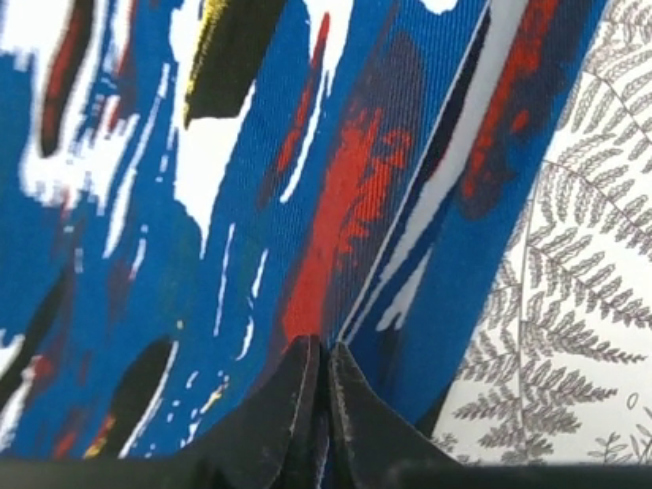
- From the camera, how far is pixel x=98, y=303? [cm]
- 21.9 cm.
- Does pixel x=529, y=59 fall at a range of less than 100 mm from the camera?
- No.
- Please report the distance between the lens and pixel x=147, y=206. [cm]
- 20.9 cm.
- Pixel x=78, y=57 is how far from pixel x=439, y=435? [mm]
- 171 mm.
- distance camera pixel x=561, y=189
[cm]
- 17.6 cm.
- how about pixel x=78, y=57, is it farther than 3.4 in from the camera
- Yes.
